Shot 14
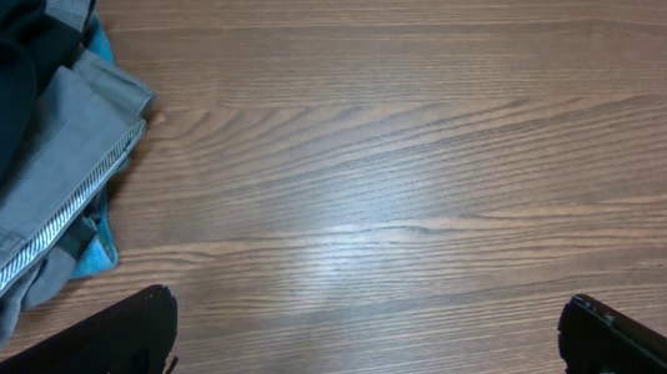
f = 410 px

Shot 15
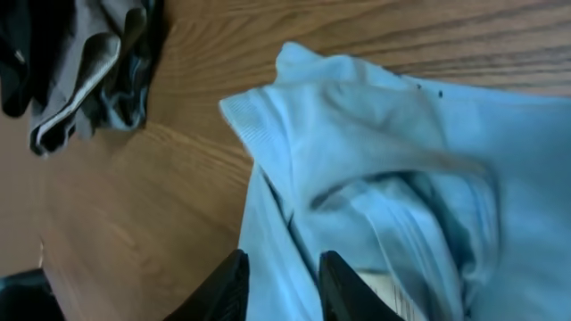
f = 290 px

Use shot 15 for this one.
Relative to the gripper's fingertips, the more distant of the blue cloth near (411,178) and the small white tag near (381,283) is the blue cloth.
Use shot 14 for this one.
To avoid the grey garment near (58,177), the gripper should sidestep right.
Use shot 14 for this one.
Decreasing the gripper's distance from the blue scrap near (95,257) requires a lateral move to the left.
